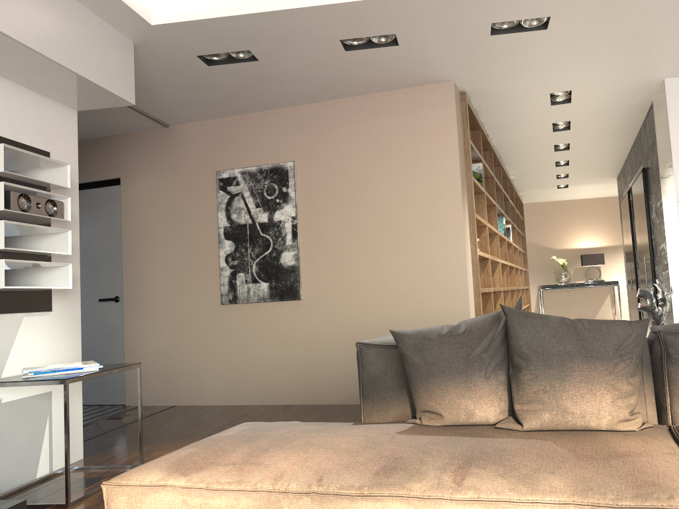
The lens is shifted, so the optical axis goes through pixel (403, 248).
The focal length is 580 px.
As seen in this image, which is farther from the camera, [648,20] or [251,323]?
[251,323]

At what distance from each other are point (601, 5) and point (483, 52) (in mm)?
860

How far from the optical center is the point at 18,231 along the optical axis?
3.02 m

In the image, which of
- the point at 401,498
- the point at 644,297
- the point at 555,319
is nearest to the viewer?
the point at 401,498

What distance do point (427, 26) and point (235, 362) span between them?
3.13m

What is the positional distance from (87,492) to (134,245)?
3.02 m

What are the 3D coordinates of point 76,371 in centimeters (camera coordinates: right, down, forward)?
(-160, 60, 285)

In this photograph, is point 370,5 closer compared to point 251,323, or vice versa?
point 370,5

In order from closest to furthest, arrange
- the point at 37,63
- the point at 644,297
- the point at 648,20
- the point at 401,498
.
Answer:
the point at 401,498 < the point at 644,297 < the point at 37,63 < the point at 648,20

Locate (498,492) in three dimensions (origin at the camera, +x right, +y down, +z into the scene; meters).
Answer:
(0.21, 0.55, 1.33)

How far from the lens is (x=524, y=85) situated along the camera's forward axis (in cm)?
478

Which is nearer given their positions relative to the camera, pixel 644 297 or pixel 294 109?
pixel 644 297

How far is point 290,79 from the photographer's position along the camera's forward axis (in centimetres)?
437

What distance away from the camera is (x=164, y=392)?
5.15m

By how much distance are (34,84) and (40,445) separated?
193cm

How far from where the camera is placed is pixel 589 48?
162 inches

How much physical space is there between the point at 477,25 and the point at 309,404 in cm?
315

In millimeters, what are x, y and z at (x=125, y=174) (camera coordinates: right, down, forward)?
(-2574, -686, 5402)

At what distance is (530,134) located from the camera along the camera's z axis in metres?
6.33

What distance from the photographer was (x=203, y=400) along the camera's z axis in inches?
198

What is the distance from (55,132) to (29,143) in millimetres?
233

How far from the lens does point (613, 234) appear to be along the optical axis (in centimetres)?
1127

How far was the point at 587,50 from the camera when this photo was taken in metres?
4.14
